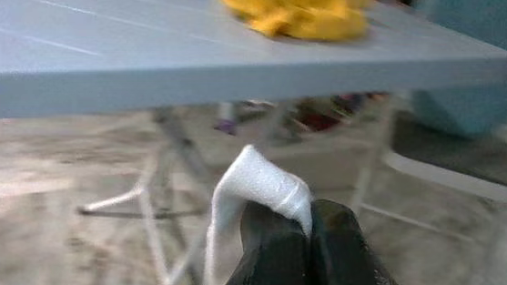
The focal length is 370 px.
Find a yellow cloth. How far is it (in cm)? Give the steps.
Pixel: (297, 7)
Edges: (231, 9), (362, 9)
Size in the image = 362 - 231 = 131 px
Physical size ≈ 16.3 cm
Depth = focal length * physical size / size in the image = 370 * 16.3 / 131 = 46.0 cm
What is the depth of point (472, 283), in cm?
106.7
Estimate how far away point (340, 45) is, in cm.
43.5
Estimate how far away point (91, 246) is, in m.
0.985
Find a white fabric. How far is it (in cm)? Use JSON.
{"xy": [252, 178], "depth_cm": 8.6}
